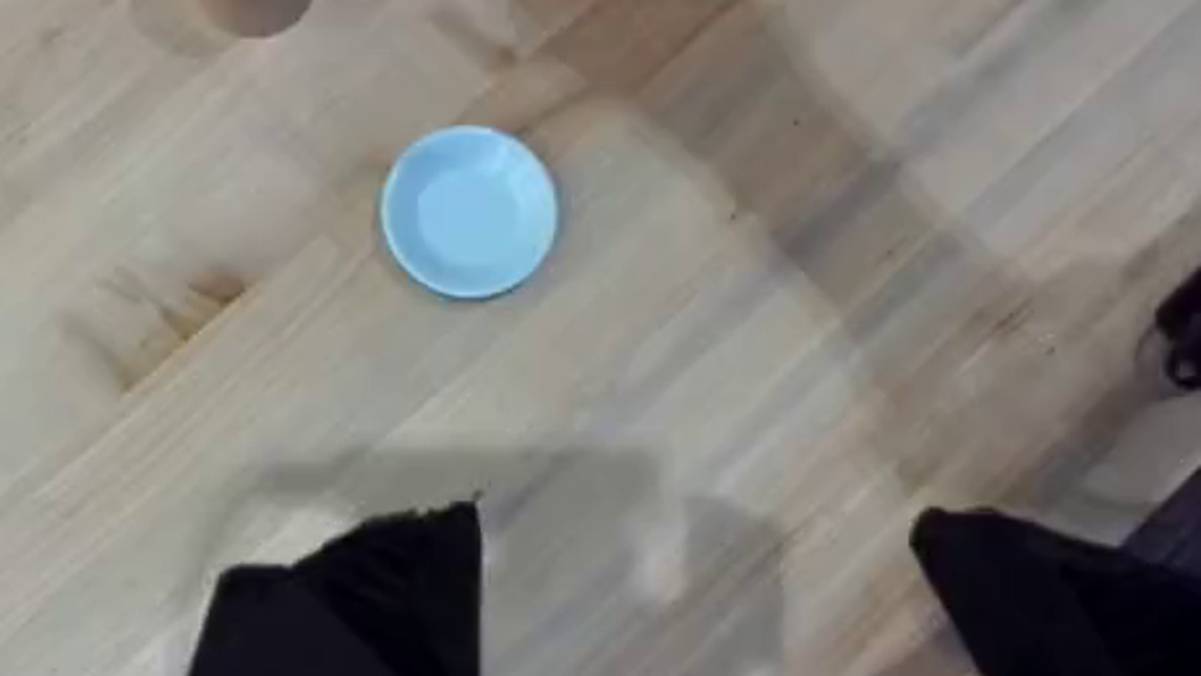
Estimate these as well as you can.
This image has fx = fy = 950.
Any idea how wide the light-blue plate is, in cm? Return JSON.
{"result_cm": 7.9}

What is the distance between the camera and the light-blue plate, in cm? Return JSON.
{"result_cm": 43.5}

